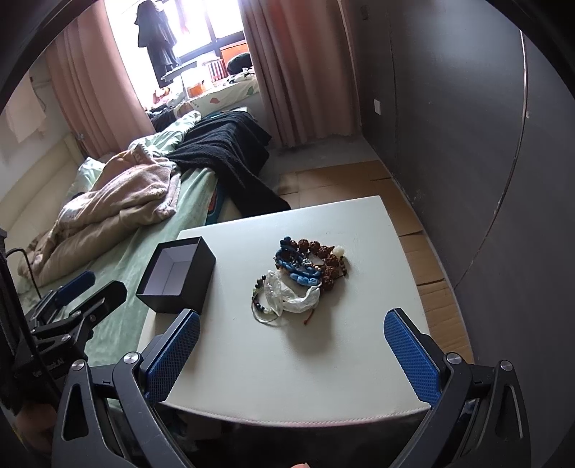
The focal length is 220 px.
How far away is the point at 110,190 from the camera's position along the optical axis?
0.519m

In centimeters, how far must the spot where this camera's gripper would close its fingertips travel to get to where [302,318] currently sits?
15.7

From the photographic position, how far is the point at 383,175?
1162 millimetres

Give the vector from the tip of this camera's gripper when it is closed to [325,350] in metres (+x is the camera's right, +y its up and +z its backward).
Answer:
(0.040, -0.084, -0.110)

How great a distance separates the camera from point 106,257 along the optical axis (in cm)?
48.9

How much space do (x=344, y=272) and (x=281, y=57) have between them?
1484mm

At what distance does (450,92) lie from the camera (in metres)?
0.401

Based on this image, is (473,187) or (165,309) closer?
(165,309)

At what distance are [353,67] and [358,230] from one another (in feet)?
4.783

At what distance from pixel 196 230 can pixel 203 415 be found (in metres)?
0.366

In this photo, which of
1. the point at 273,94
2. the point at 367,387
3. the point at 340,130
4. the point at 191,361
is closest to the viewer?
the point at 367,387

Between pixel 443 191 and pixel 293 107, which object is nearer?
pixel 443 191

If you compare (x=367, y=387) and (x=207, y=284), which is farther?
(x=207, y=284)

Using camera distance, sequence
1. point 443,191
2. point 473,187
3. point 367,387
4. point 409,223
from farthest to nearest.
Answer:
1. point 409,223
2. point 443,191
3. point 473,187
4. point 367,387

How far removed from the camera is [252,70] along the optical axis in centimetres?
123.8

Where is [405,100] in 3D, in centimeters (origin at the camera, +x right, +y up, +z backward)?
(49.0, 63.0, -69.7)

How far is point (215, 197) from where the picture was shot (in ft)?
2.528

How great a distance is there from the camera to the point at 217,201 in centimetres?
78.3

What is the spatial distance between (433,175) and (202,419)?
0.945 m

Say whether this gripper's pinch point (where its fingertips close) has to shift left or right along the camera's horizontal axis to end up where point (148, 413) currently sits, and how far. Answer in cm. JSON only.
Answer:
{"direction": "left", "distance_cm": 4.0}

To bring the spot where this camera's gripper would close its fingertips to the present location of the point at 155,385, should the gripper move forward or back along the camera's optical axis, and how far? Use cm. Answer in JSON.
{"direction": "back", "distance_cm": 7.1}

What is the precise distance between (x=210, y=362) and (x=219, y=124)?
1166 mm

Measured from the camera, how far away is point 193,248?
14.33 inches

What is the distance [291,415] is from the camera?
0.192m

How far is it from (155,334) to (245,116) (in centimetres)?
121.6

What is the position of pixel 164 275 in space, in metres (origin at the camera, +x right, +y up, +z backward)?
(-0.236, -0.051, -0.366)

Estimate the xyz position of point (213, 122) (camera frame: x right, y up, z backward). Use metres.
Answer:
(-0.431, 0.701, -1.046)
